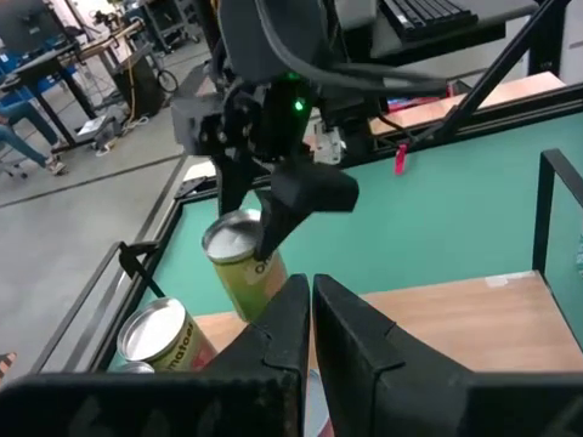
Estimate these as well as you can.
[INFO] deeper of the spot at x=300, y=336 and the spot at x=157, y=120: The spot at x=157, y=120.
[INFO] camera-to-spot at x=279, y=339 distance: 6.8 cm.
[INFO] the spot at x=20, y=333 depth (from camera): 215.7 cm.
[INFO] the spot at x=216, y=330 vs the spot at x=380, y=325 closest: The spot at x=380, y=325.
